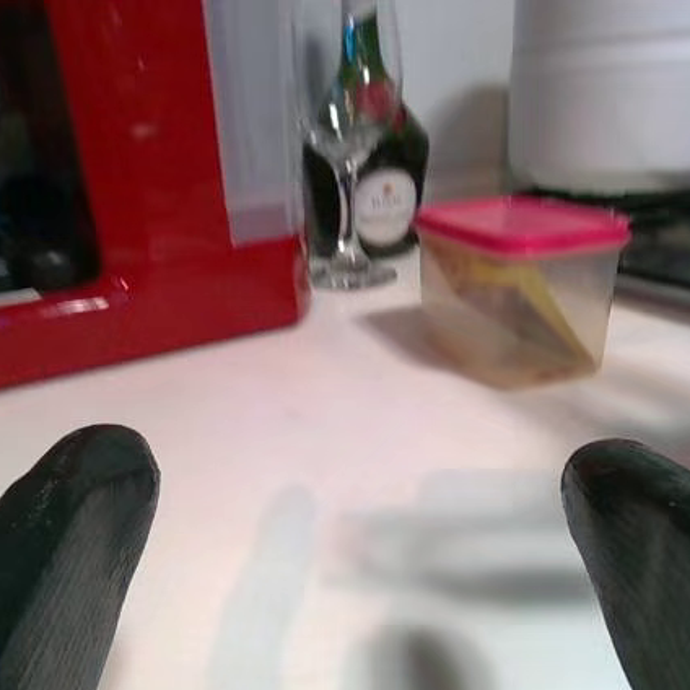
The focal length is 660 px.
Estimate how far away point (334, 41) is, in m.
0.489
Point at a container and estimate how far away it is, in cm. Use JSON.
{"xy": [523, 283], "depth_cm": 25.8}
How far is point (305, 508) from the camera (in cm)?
21.2
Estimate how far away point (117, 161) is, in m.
0.312
